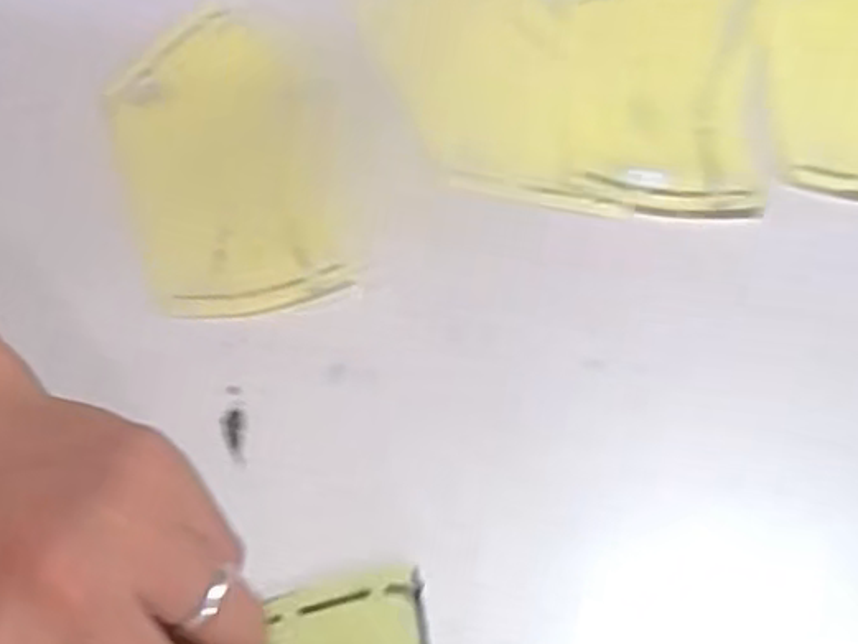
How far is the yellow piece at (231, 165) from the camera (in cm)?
38.2
